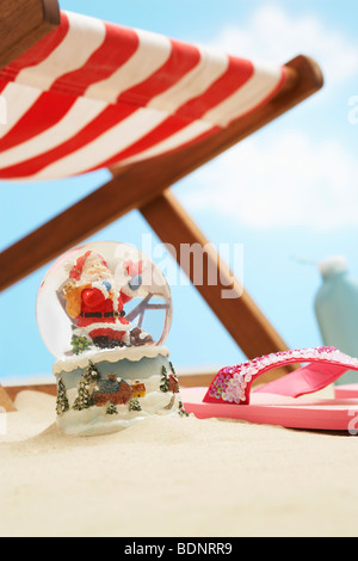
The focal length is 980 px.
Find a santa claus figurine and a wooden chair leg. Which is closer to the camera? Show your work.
Santa claus figurine: pixel (102, 300), depth ≈ 43.4 cm
Wooden chair leg: pixel (223, 308), depth ≈ 76.8 cm
Comparison: 43.4 < 76.8
Closer: santa claus figurine
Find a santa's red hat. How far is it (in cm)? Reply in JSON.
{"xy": [81, 264], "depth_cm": 44.8}
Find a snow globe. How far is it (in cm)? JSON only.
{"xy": [107, 337], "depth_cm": 43.7}
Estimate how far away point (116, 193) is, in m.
0.789
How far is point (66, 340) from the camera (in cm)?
44.6
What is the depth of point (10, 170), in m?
0.718
